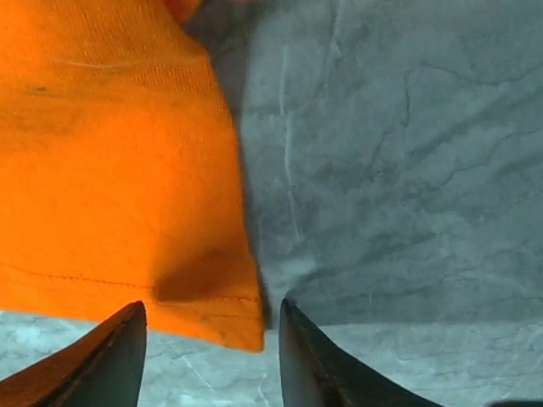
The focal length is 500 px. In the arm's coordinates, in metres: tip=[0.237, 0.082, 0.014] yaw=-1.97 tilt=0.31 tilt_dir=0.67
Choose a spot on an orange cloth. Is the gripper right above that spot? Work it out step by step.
Orange cloth: pixel (25, 143)
Spot straight below the gripper: (213, 308)
Gap right in the image ~ -0.048 m
Gap up in the image ~ 0.051 m
Image right, in the arm's axes = (cos(yaw), sin(yaw)) = (cos(-1.97), sin(-1.97)) = (-0.389, -0.921)
Image up, in the arm's axes = (-sin(yaw), cos(yaw)) = (0.921, -0.389)
Move = gap right * image right + gap up * image up = -0.048 * (-0.389, -0.921) + 0.051 * (0.921, -0.389) = (0.066, 0.024) m
Target = tip + move = (0.237, 0.082) + (0.066, 0.024) = (0.303, 0.106) m
Distance to move = sqrt(0.066**2 + 0.024**2) = 0.070 m
Lined up (within 0.02 m)? 0.070 >= 0.02, so no
